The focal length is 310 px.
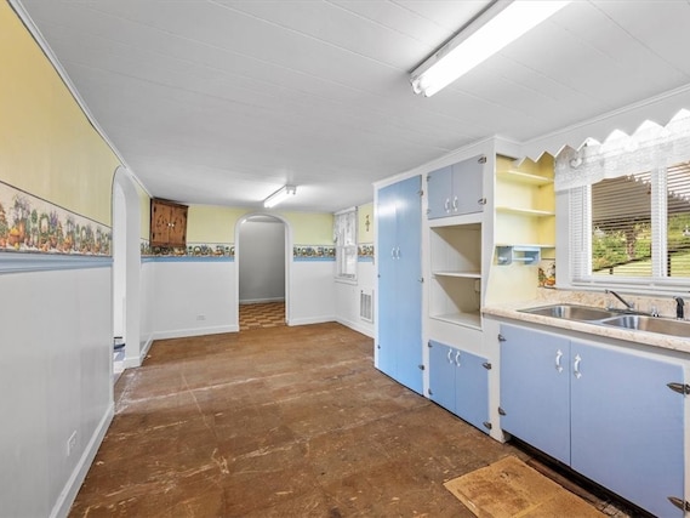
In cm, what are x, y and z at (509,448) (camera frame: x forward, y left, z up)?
(218, -118, -135)

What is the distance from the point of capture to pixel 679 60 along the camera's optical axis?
1403 millimetres

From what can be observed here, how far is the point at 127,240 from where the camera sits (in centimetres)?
395

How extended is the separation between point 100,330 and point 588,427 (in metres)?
3.25

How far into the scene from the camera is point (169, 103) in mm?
1949

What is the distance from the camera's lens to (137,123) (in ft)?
7.39

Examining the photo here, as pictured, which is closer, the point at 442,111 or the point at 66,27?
the point at 66,27

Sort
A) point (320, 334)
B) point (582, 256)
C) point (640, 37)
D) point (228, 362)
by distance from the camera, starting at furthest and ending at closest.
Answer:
point (320, 334), point (228, 362), point (582, 256), point (640, 37)

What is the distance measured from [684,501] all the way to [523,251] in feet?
5.37

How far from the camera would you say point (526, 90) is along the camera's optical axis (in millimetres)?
1693

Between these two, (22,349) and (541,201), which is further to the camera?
(541,201)

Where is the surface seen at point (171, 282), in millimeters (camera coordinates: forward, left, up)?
(5436, 2882, -384)

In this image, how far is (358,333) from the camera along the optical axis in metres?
5.59

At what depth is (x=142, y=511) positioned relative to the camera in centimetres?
175

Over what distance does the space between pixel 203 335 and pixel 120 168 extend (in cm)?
339

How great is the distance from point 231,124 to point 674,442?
10.0 feet

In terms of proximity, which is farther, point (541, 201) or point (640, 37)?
point (541, 201)

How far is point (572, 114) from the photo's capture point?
197 centimetres

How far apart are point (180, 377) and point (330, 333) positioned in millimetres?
2530

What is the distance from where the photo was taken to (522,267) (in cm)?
258

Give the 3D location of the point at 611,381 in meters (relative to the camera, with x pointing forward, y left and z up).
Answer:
(1.62, -1.44, -0.66)

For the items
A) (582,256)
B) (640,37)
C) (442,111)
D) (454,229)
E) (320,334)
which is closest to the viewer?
(640,37)

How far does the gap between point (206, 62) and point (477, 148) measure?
6.45 feet
